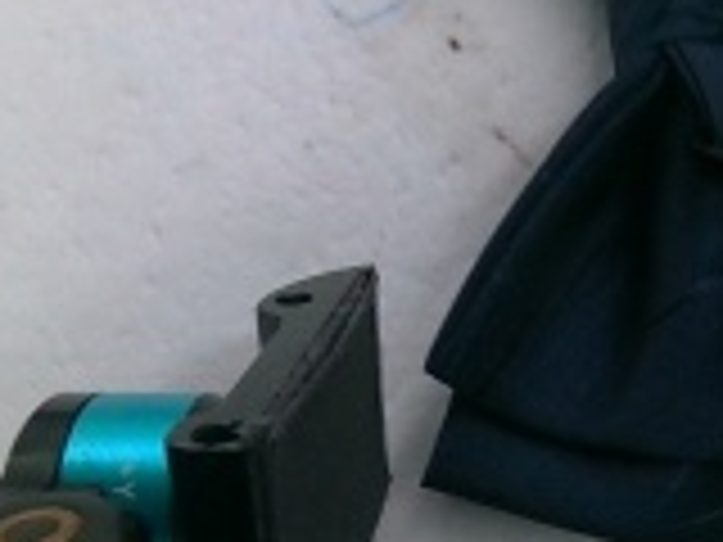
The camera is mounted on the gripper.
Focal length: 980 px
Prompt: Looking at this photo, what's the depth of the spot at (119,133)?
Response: Depth: 129 millimeters.

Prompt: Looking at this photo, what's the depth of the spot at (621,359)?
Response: Depth: 91 millimeters.

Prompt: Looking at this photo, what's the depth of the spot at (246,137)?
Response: Depth: 127 millimeters.

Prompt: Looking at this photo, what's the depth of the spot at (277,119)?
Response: Depth: 127 millimeters.

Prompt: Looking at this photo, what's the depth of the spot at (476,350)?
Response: Depth: 92 millimeters.

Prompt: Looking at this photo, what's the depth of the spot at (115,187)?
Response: Depth: 127 millimeters.

